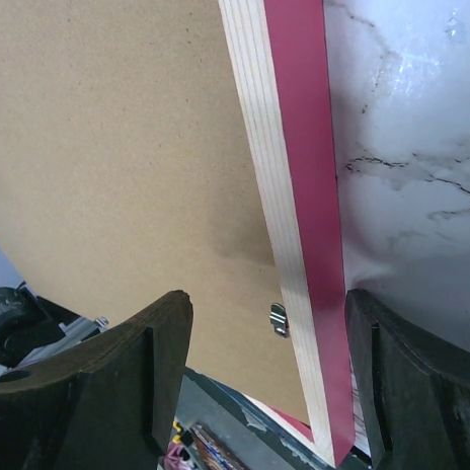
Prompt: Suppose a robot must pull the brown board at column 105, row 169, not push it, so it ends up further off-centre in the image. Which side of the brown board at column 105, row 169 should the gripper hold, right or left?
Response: left

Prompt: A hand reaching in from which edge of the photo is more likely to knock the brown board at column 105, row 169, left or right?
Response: left

